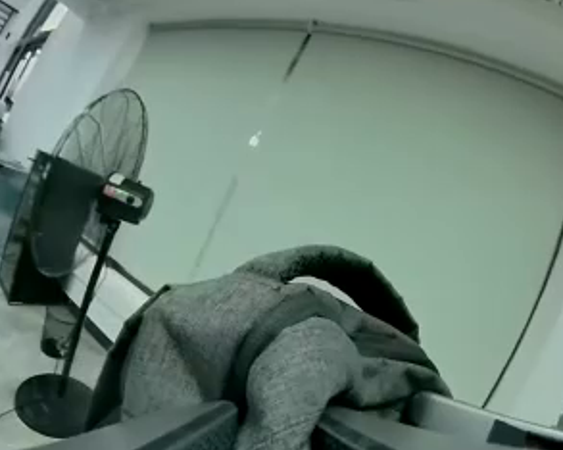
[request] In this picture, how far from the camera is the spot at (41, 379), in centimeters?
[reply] 129.3
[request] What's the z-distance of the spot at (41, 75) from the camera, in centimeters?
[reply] 331.1
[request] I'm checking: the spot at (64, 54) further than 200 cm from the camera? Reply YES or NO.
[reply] YES
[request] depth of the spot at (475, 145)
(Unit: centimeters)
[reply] 161.3
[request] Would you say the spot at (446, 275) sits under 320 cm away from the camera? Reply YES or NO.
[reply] YES
